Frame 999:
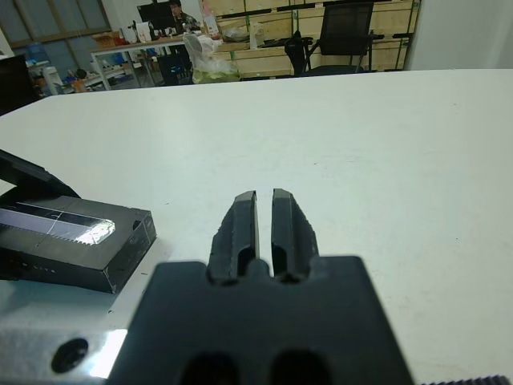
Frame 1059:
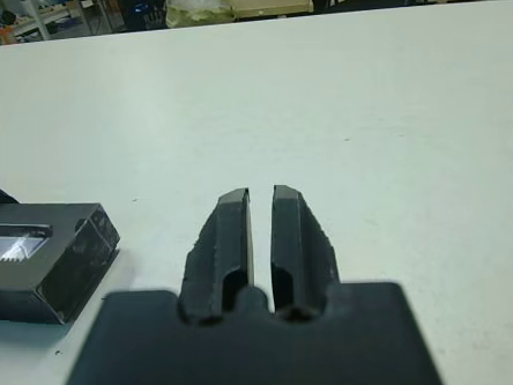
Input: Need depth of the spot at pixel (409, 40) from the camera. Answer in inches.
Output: roughly 16.0 in
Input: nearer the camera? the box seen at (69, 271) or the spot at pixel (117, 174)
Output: the box seen at (69, 271)
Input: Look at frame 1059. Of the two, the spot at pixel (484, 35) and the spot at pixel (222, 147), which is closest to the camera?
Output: the spot at pixel (222, 147)
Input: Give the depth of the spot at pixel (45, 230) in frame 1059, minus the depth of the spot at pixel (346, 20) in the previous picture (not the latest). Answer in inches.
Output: -67.1 in
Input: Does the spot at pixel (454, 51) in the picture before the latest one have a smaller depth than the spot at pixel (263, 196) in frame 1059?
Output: no
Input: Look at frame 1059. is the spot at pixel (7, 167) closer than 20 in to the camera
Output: yes
